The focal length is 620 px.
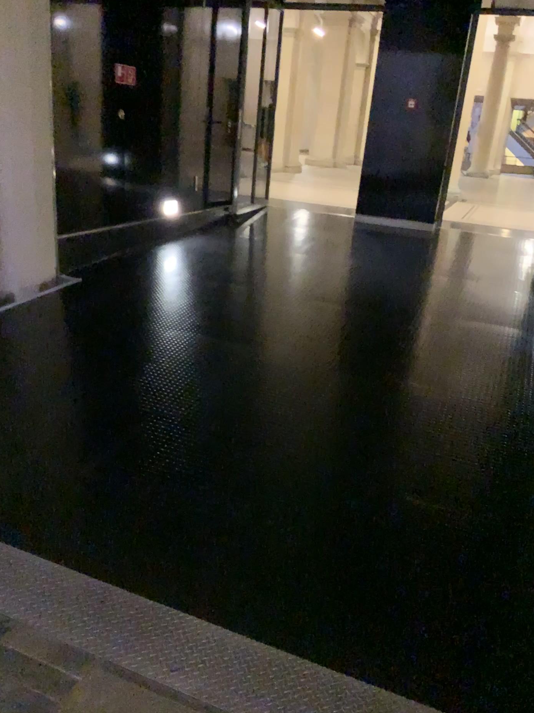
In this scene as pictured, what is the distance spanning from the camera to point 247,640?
6.21ft

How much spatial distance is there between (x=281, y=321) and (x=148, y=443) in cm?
182

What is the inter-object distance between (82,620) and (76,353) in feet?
6.87

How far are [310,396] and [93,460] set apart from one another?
126 centimetres

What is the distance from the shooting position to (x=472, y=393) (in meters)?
3.55

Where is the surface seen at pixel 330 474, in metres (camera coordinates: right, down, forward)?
(0.29, 0.53, 2.76)

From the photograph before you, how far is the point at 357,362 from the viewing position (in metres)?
3.89

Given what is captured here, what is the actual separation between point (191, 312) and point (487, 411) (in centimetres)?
219

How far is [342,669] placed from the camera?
182 cm

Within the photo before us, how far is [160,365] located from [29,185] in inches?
83.6

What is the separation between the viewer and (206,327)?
4.29 m

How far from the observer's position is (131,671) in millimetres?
1765

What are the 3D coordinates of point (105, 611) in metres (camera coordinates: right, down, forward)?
(-0.51, 0.81, 1.96)

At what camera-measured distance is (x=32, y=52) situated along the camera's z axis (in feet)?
14.5

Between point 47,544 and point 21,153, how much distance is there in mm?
3506

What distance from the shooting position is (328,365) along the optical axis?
3.84 m

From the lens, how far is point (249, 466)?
277cm

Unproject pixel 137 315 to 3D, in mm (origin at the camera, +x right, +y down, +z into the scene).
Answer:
(-932, -292, 4411)
